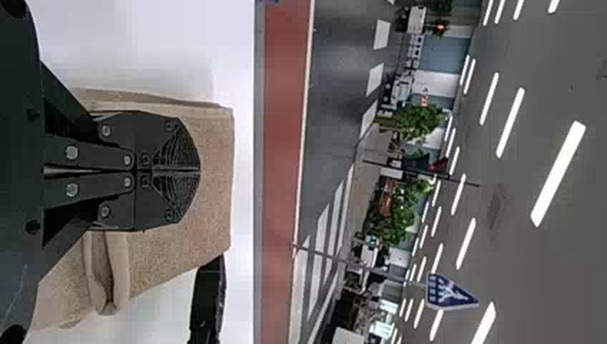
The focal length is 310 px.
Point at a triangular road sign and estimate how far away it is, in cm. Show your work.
Position in the image: (451, 293)
Edge pixels: (427, 290), (473, 295)
Size in pixels = √((473 - 427)² + (295 - 290)²) = 46 px
Actual size ≈ 43.2 cm
Distance = focal length × actual size / size in pixels = 310 × 43.2 / 46 = 291.1 cm
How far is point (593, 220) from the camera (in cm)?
272.6
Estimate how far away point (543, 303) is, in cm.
323.2
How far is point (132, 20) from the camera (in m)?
0.27
